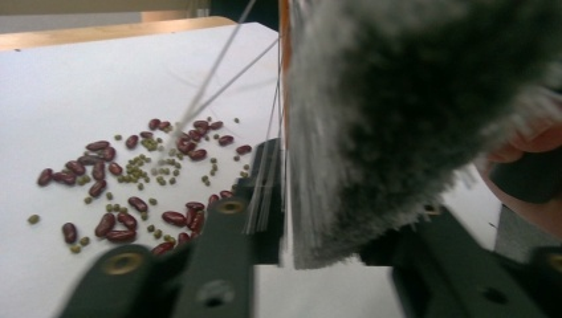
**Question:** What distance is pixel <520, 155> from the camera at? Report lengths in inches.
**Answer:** About 4.1 in.

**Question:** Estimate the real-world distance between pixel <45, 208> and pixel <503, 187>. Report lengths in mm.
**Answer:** About 255 mm.

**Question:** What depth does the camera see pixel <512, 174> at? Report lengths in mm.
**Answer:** About 112 mm.

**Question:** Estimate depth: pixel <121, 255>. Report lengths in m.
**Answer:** About 0.062 m.

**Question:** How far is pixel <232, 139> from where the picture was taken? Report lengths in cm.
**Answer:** About 27.8 cm.

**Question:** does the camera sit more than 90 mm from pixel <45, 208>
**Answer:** Yes.

